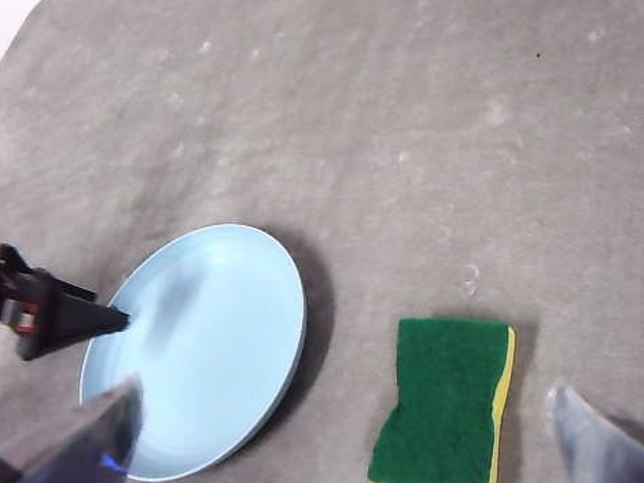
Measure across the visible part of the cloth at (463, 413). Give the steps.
Physical size ~ 6.1 cm
Edge pixels: (397, 400), (502, 421)
Apparent size = sqrt((502 - 397)**2 + (421 - 400)**2) = 107 px
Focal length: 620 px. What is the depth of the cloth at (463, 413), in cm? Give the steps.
Depth = focal length * physical size / apparent size = 620 * 6.1 / 107 = 35.3 cm
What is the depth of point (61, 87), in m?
0.78
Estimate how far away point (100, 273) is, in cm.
58.1
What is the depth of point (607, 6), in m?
0.45
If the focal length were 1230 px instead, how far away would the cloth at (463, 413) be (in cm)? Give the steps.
Depth = focal length * physical size / apparent size = 1230 * 6.1 / 107 = 70.1 cm
